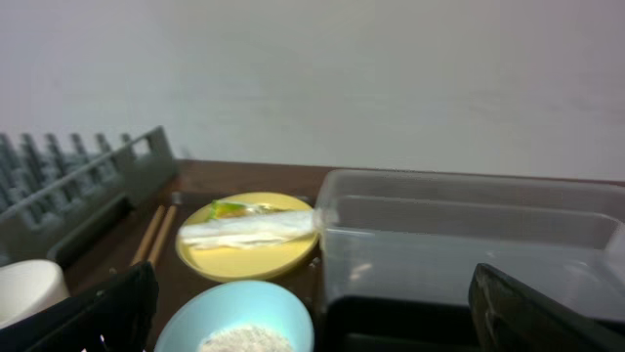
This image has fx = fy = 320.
Camera frame vertical offset sign from the tool axis for the light blue bowl seen at (241,302): down
gripper tip distance to the white bowl seen at (33,288): 29.6 cm
Euclidean distance to the plate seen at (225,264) from fingertips: 31.9 cm
lateral correction for the light blue bowl seen at (241,302): left
end effector to the light blue bowl seen at (241,302) axial: 15.5 cm
